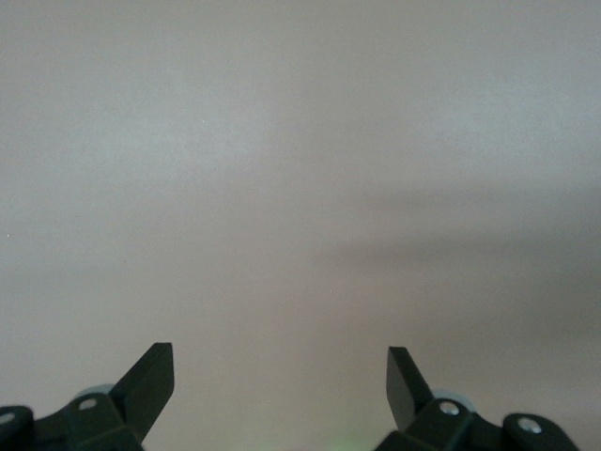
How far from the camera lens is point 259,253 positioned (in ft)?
2.012

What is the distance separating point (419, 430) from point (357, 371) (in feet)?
1.958

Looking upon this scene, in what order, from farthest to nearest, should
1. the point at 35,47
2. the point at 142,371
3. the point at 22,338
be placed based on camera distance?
the point at 22,338 > the point at 35,47 > the point at 142,371

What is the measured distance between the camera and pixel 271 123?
0.577 meters

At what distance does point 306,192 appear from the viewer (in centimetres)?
59.6

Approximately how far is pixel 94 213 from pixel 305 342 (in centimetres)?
42.0

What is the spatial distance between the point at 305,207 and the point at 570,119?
446 mm

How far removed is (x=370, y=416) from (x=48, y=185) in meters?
0.689

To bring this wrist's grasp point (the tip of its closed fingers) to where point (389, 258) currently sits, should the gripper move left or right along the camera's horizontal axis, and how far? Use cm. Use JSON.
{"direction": "right", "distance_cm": 15.5}

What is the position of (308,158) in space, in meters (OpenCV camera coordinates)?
(0.008, -0.115, 0.587)

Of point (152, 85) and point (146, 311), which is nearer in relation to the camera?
point (152, 85)

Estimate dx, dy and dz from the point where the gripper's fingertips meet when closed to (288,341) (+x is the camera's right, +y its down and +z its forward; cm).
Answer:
(-1.6, 13.5, 47.7)

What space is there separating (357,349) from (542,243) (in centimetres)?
36.4

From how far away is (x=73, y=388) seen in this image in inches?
25.81

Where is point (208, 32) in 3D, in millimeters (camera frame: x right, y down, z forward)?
(-146, -302, 553)

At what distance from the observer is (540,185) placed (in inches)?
23.43

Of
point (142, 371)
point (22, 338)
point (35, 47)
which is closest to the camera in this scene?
point (142, 371)

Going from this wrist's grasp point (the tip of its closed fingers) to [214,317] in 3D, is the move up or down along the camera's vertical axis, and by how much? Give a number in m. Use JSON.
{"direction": "down", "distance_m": 0.090}

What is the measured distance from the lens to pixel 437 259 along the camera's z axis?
2.022ft

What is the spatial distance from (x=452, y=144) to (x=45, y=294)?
73.2 cm

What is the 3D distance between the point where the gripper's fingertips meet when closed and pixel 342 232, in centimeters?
45.3

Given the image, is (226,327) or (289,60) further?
(226,327)

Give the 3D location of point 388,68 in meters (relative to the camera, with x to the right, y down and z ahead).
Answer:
(0.132, -0.251, 0.563)

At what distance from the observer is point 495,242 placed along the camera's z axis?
2.006 ft

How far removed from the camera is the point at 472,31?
553mm

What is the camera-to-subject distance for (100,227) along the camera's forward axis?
1.986ft
